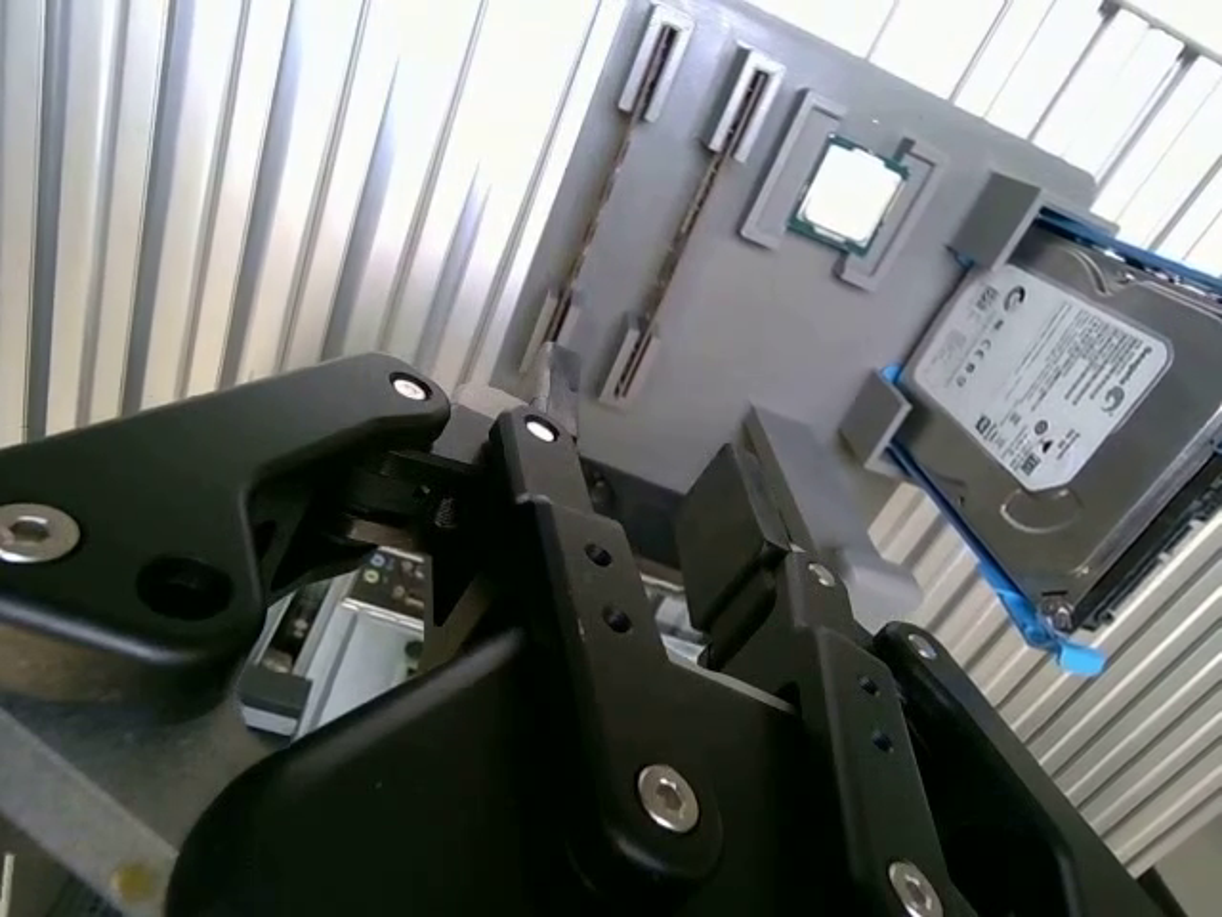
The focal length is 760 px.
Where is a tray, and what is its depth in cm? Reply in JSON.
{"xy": [745, 362], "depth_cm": 34.0}
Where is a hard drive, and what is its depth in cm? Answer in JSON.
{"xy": [1039, 381], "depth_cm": 26.0}
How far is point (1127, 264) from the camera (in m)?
0.243
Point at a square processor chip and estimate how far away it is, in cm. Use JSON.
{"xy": [848, 190], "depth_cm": 29.4}
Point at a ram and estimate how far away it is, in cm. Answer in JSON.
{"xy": [594, 218], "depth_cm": 30.7}
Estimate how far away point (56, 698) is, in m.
0.057
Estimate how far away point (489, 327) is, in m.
0.335
